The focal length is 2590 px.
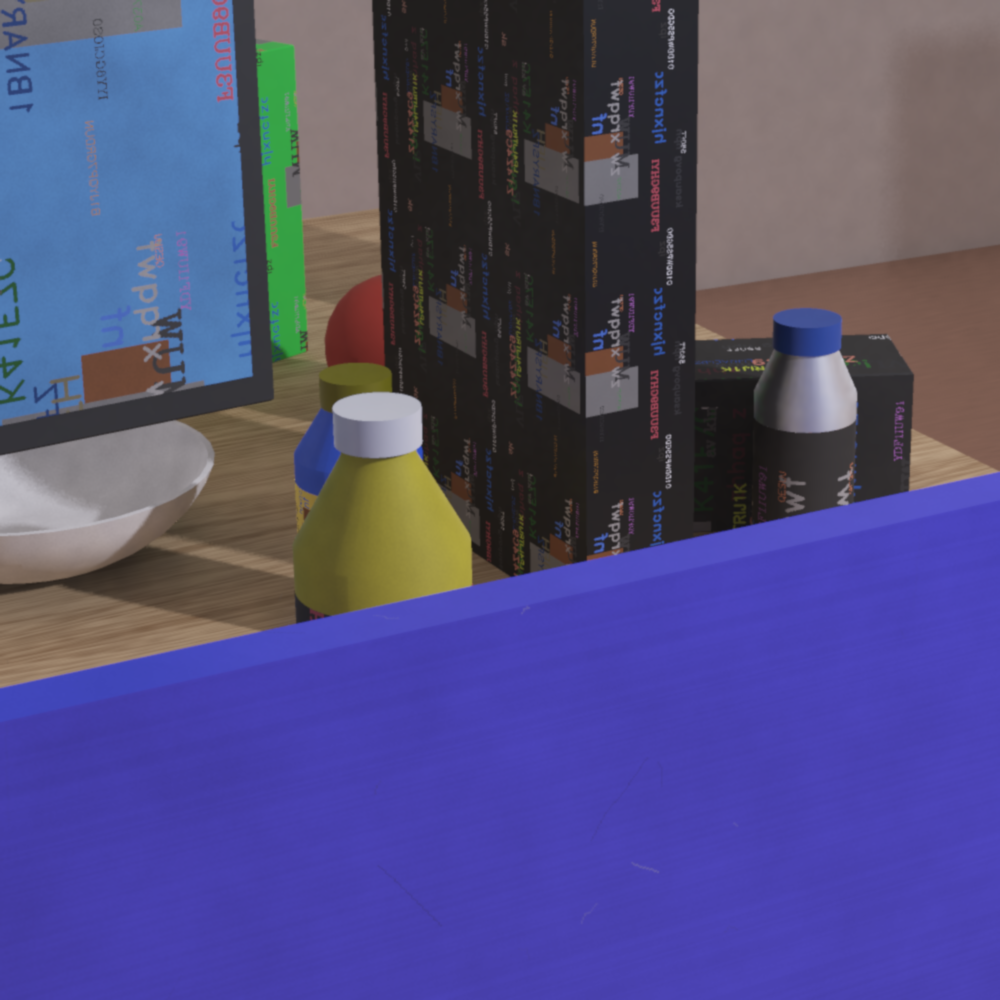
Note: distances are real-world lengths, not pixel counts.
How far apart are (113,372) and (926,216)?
3901 mm

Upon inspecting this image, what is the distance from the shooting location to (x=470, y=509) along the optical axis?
1178mm

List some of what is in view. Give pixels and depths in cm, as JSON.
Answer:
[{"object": "bottle", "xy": [803, 420], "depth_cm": 113.0}]

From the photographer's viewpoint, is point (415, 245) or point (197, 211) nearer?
point (197, 211)

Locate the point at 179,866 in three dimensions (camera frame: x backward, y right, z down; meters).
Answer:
(-0.700, -0.087, 0.099)

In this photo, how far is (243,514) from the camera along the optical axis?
1.235 metres

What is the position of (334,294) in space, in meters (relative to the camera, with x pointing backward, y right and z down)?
(-1.579, -0.101, -0.125)

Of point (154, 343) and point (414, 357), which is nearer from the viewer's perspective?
point (154, 343)

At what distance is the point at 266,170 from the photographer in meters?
1.415

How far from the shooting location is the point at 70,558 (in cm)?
112.2

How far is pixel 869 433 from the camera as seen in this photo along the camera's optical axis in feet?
3.904

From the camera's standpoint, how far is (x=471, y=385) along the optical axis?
115.3 cm

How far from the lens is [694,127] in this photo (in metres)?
1.050

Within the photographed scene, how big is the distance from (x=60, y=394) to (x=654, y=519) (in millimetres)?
275

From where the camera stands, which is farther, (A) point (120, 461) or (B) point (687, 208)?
(A) point (120, 461)

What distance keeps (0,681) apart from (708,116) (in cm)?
352.5

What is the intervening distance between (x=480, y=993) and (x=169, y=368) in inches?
12.25

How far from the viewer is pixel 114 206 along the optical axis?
94.2cm
